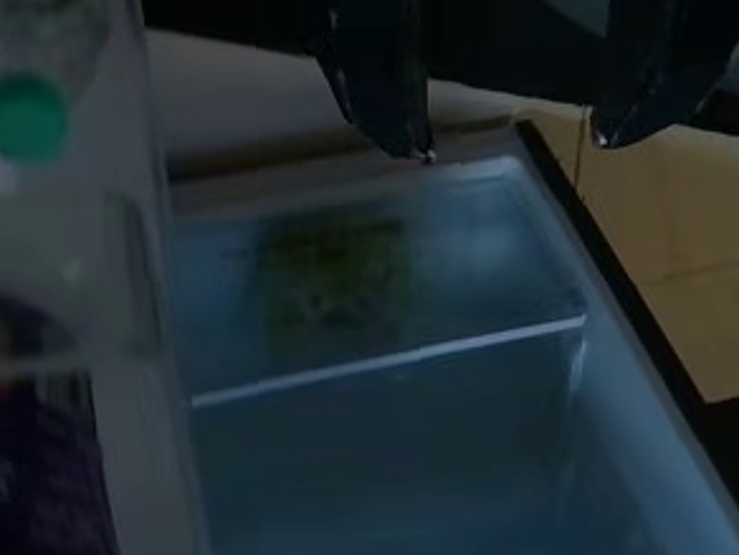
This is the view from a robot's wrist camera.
1. Need depth of the spot at [383, 292] from the camera. (Unit: centimetres)
91.3
2. hey which is further back, the spot at [545, 117] or the spot at [125, 338]
spot at [545, 117]
3. Find the distance between the spot at [72, 3] and the camera. (Unit: centimetres)
46.0
4. Say whether the spot at [89, 209] is located less than 57 cm from the camera that shot this. Reply YES or NO.
YES
